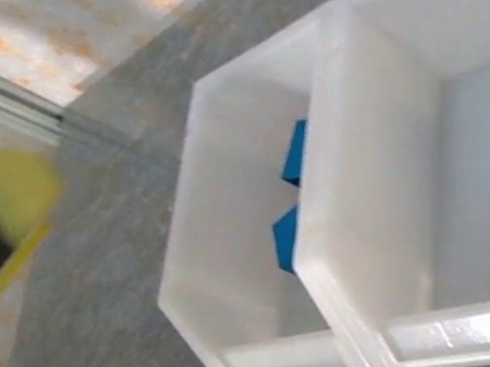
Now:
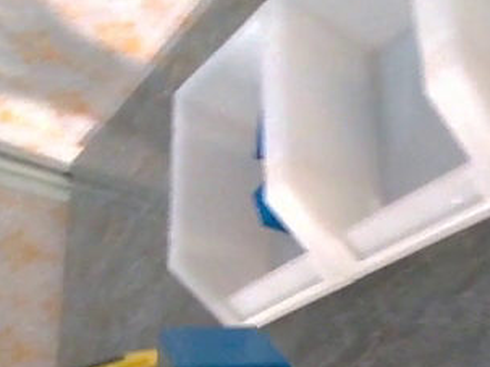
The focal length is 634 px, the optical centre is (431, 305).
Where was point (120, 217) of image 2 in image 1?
[110, 188]
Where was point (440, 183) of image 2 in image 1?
out of view
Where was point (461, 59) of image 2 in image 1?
out of view
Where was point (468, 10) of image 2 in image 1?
out of view
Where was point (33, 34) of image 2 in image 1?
out of view
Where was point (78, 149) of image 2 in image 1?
[75, 93]
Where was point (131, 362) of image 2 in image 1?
moved
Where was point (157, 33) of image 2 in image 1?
out of view
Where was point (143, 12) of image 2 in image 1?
out of view
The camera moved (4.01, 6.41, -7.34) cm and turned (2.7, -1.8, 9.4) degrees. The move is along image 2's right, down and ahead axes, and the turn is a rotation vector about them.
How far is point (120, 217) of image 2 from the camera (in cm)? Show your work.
Match in image 1: (110, 188)
Lens distortion: small
With the camera's turn undone = (110, 188) rotated by (-2.7, 1.8, -9.4) degrees = (124, 271)
Parallax in y = 271 - 217 = 54 px
Pixels from centre = 271 - 305 = -34 px
Depth = (focal length · move down - pixels from centre · move ahead) / parallax = (634 · 6.41 - (-34) · (-7.34)) / 54 = (4063.94 - 249.56) / 54 = 3814.38 / 54 = 70.6 cm
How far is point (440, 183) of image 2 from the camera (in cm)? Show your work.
Match in image 1: out of view, so can't triangulate
Depth by eye ≈ 30.9 cm
